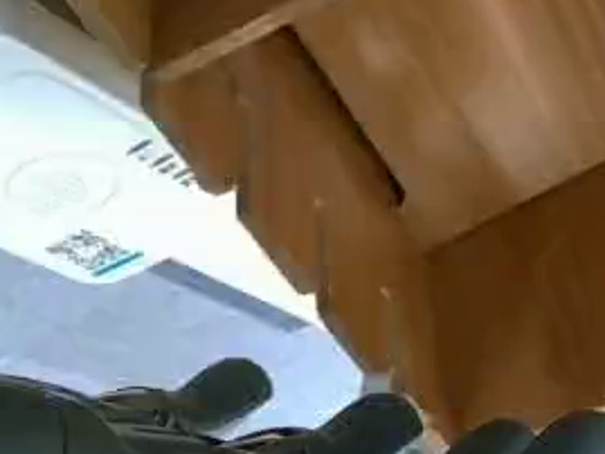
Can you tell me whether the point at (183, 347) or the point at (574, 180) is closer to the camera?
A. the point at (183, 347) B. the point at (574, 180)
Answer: B
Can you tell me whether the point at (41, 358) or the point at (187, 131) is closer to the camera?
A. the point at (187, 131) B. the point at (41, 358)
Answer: A
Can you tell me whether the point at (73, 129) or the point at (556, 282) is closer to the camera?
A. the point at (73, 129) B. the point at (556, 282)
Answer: B
